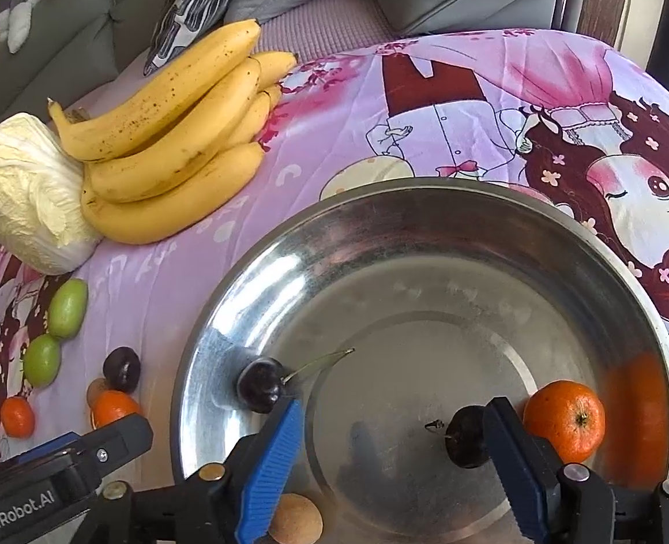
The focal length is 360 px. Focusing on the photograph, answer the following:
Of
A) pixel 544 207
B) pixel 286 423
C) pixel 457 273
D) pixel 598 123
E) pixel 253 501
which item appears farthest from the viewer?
pixel 598 123

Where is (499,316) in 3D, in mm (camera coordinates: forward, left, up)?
(163, -82, -22)

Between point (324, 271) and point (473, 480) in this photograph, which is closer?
point (473, 480)

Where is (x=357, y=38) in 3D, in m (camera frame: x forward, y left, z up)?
(0.374, -0.017, 0.293)

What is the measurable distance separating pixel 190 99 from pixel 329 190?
0.436 ft

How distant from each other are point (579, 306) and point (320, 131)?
226 mm

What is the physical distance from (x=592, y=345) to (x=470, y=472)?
86 mm

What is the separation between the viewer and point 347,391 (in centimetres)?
16.9

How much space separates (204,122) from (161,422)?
8.03 inches

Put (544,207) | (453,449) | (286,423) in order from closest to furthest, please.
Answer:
(286,423) < (453,449) < (544,207)

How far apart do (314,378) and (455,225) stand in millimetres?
109

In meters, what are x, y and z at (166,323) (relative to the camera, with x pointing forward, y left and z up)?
(0.222, 0.117, -0.032)

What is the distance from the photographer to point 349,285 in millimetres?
195

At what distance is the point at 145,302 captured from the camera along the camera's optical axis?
24.0cm

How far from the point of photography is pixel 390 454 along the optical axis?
0.489 ft

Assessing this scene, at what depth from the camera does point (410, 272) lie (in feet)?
0.616

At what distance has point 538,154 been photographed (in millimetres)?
200

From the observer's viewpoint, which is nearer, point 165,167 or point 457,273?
point 457,273

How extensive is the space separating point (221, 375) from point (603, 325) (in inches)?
7.67

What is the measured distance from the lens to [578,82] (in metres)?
0.228

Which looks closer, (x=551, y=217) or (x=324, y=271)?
(x=551, y=217)

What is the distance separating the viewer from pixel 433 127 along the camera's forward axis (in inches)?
9.49

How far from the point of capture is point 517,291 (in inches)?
6.45
